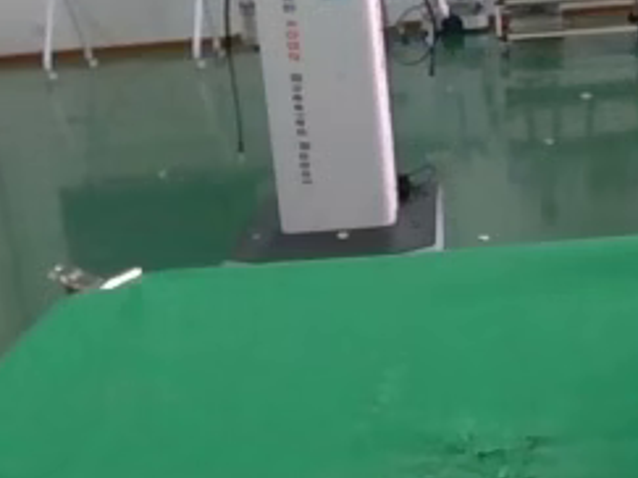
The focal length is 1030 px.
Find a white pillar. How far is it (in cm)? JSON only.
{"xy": [319, 17], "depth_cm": 275.5}
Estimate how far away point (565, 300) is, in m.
0.801
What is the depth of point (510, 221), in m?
3.330
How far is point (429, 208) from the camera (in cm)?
319.6
